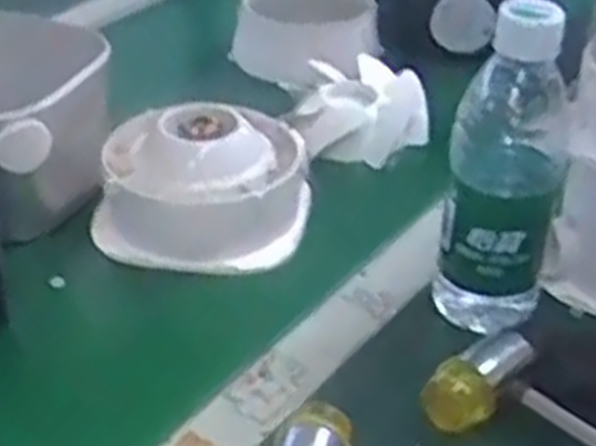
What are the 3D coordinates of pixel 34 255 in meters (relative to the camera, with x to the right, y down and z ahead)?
(-0.176, 0.022, 0.701)

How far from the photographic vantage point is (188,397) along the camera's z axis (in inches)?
30.24

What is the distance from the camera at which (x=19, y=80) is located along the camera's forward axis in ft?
2.343

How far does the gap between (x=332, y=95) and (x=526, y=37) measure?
1.002 ft

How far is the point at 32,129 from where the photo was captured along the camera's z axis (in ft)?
2.134

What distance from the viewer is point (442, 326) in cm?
62.3

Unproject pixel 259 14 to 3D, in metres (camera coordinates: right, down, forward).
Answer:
(-0.033, -0.177, 0.913)

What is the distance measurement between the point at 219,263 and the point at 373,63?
0.846ft

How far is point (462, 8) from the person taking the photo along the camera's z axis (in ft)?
3.011

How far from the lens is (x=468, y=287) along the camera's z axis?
23.65 inches

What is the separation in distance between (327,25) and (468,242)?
361mm

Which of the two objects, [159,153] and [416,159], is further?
[416,159]

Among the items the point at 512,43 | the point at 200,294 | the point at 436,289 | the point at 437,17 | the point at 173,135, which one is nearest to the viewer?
the point at 512,43

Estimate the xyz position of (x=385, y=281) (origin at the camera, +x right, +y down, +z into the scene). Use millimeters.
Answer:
(54, 36, 648)

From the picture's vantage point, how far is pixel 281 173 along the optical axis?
2.267 feet

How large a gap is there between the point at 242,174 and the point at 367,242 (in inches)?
6.44

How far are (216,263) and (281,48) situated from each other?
286mm

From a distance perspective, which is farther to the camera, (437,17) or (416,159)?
(437,17)

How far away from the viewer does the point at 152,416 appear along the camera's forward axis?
756mm

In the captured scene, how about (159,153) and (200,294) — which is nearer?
(159,153)

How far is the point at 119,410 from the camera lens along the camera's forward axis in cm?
74.5

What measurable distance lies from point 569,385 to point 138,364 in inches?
12.76

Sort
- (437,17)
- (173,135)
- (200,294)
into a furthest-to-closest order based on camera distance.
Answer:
1. (437,17)
2. (200,294)
3. (173,135)
